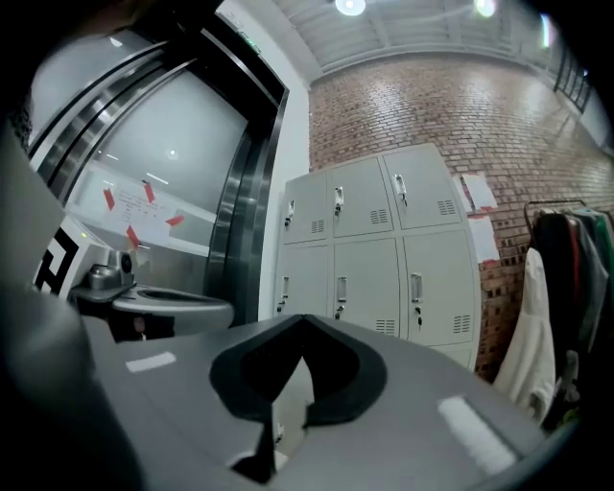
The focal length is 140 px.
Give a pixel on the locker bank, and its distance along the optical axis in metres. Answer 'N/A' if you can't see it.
(369, 260), 0.552 meters
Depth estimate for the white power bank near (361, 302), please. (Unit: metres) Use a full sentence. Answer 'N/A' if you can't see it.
N/A
